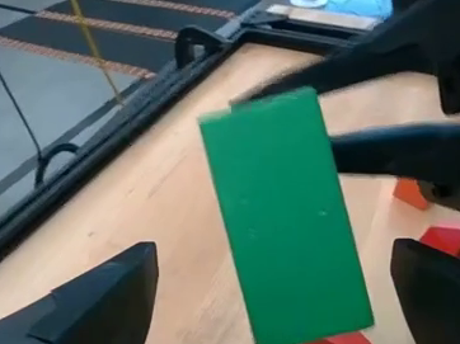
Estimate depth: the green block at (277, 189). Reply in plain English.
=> Somewhere near 102 mm.
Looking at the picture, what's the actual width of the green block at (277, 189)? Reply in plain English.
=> Probably around 30 mm.
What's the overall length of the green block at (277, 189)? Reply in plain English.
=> Approximately 61 mm.
